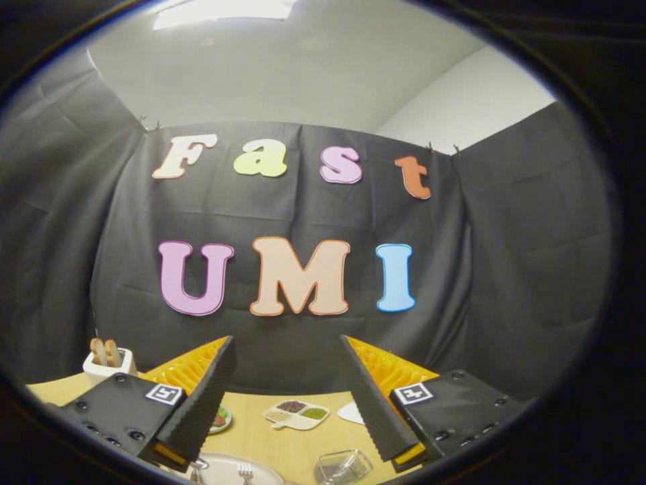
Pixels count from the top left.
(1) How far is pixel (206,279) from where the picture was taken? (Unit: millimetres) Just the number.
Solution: 726
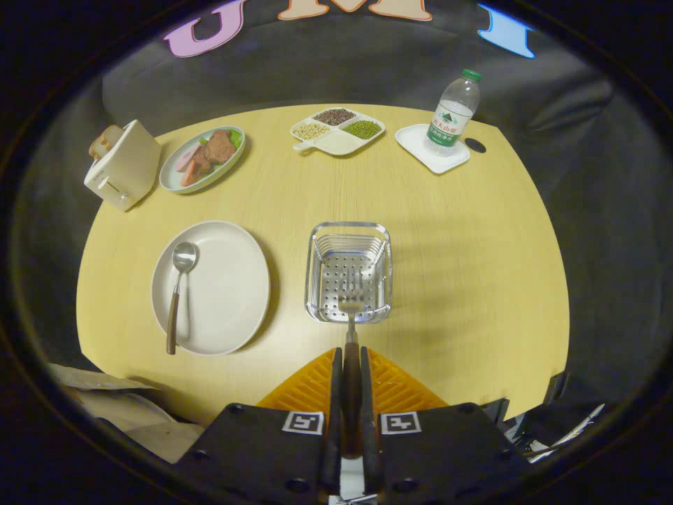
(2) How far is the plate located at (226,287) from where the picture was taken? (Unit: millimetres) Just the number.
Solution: 307
